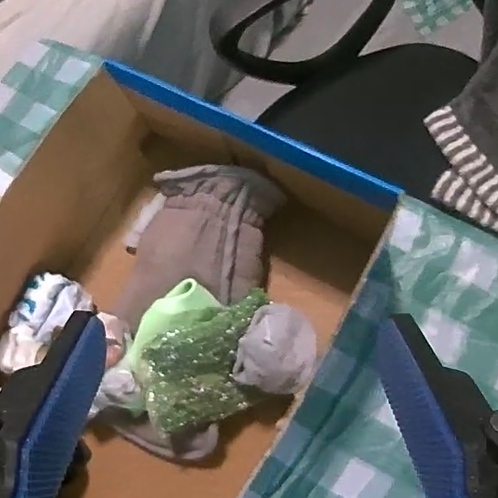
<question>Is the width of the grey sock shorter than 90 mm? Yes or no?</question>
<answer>yes</answer>
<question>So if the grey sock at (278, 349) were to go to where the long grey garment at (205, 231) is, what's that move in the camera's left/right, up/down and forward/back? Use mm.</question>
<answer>left: 45 mm, then up: 65 mm, then forward: 55 mm</answer>
